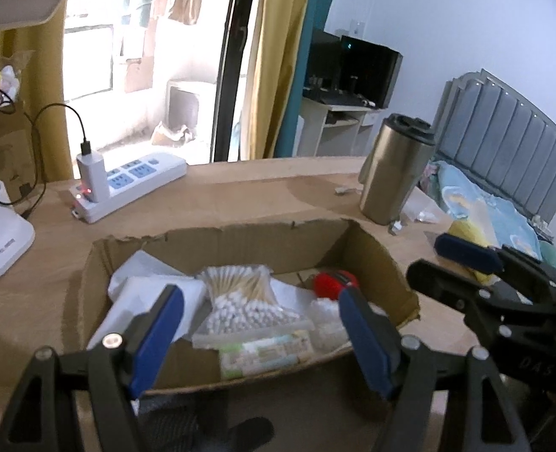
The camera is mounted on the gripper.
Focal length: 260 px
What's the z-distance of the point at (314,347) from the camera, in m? roughly 0.172 m
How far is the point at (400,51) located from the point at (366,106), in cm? roughly 72.5 cm
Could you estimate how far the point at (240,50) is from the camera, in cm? roughly 97.5 cm
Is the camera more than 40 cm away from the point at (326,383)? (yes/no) no
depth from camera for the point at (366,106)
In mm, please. roughly 1429 mm
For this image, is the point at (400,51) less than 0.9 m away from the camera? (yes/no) no
